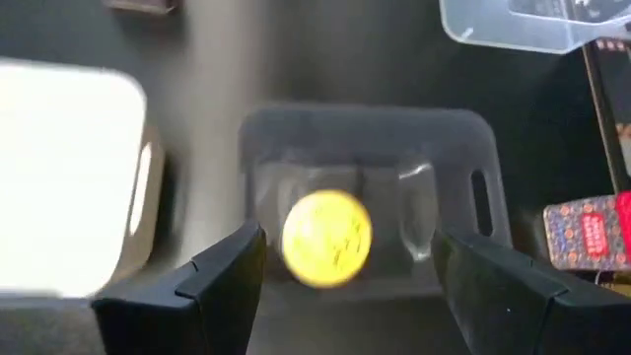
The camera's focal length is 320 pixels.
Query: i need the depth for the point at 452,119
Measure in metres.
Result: 0.255 metres
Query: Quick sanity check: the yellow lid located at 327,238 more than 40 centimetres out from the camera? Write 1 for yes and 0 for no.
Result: 0
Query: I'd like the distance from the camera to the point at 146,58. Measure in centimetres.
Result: 30.9 centimetres
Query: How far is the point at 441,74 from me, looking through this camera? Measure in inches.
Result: 14.3 inches
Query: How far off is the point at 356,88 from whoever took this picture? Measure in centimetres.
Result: 34.2 centimetres
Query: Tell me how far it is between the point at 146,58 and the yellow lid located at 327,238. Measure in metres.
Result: 0.265 metres
